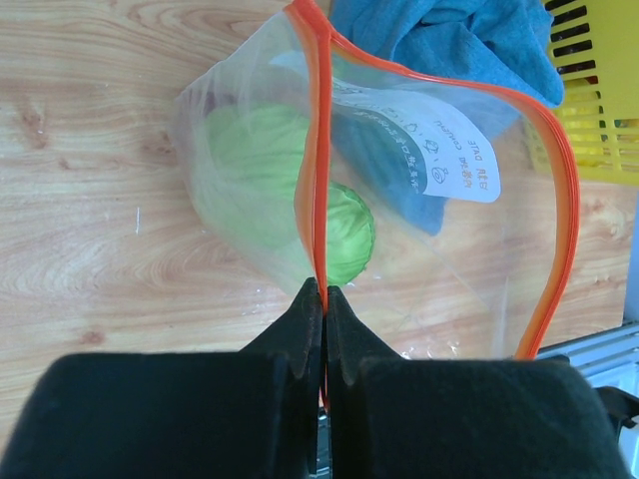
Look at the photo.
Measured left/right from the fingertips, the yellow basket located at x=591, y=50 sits 9.5 inches right.
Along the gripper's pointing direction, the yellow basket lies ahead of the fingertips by 11.5 inches.
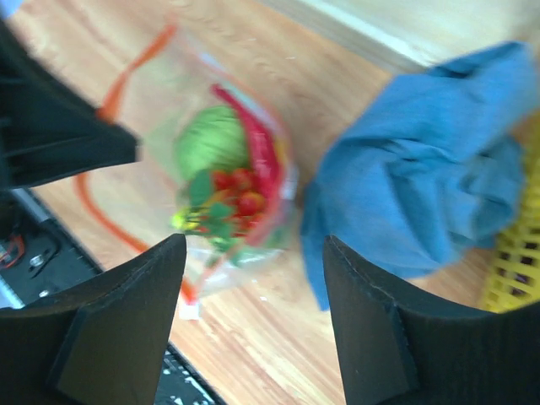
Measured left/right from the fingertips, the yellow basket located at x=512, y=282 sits 10.0 inches right.
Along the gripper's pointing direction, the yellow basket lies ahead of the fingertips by 2.7 inches.
